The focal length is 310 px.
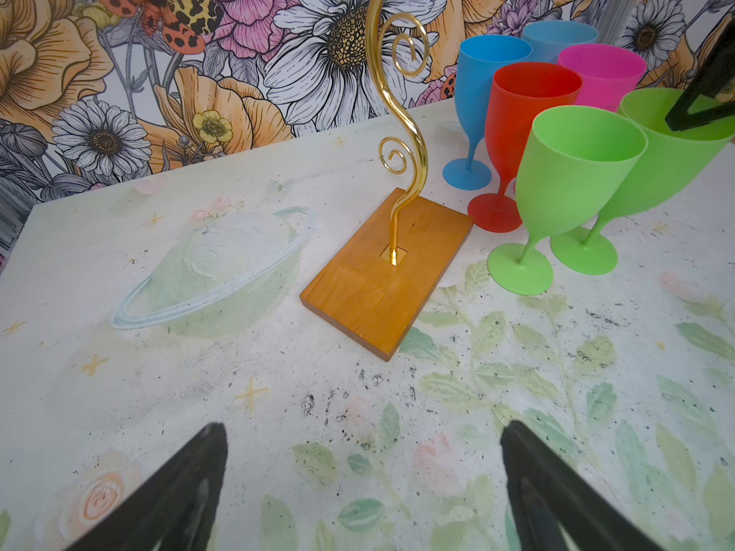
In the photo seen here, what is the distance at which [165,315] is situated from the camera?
1.217 ft

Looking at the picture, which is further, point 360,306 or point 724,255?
point 724,255

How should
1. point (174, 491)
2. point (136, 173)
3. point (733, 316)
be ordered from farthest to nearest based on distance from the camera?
point (136, 173) → point (733, 316) → point (174, 491)

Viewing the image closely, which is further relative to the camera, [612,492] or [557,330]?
[557,330]

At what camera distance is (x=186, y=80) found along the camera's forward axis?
0.481 m

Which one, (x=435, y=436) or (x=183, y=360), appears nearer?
(x=435, y=436)

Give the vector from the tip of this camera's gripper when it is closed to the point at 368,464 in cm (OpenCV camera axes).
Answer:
(0.2, 10.4, 17.7)

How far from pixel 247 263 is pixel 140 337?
0.463 ft

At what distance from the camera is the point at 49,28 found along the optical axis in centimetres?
39.2

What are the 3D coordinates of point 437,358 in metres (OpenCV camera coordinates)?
(0.072, 0.079, 0.323)

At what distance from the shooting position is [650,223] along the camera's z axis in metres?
0.409

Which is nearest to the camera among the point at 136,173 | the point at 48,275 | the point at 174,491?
the point at 174,491

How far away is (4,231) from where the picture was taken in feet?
1.647

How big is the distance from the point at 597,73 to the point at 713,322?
28.3 centimetres

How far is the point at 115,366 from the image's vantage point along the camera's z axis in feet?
1.106

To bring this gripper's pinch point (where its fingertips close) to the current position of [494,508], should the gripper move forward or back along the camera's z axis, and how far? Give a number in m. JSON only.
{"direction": "forward", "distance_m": 0.155}

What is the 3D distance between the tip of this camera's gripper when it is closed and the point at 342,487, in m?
0.206

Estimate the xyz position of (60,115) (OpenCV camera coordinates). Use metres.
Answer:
(-0.464, -0.227, 0.458)

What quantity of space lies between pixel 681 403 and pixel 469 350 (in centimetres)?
18.5

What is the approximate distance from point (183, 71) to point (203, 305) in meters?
0.356

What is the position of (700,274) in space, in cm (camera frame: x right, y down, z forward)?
(38.6, -0.2, 36.1)

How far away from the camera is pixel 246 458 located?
11.03 inches

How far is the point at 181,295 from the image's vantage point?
386 millimetres

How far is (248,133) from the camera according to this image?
22.45 inches

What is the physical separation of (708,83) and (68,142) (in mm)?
792

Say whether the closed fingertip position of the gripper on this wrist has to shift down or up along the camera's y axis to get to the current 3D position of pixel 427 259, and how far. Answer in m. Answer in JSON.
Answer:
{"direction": "up", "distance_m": 0.066}

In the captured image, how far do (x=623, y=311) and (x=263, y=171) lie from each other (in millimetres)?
533
